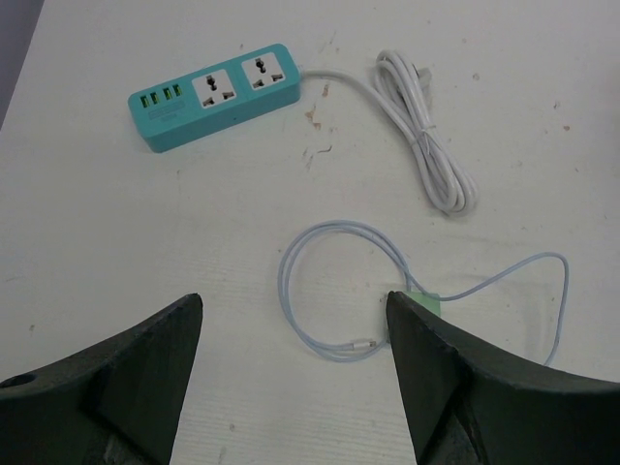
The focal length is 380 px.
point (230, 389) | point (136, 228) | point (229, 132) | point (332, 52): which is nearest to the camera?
point (230, 389)

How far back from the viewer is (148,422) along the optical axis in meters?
0.10

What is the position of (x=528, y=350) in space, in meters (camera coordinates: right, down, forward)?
(0.190, 0.103, 0.336)

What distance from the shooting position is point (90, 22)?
1.300ft

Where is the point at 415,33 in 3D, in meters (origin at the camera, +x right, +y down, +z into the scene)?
(0.108, -0.222, 0.411)

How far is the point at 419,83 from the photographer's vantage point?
1.156 feet

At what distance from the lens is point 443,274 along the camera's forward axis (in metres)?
0.35

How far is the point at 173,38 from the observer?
1.300 feet

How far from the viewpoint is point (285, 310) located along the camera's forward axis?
333mm

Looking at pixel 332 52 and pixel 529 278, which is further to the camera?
pixel 332 52

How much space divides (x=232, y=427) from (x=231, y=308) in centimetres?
9.7

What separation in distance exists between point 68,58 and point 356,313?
1.273ft

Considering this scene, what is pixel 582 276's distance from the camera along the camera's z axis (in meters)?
0.35

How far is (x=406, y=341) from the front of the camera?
119mm

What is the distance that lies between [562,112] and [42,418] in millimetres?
480

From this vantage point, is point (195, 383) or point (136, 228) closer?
point (195, 383)

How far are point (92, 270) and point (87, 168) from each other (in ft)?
0.33

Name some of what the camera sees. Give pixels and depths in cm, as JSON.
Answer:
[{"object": "teal power strip", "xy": [214, 97], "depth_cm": 34.7}]
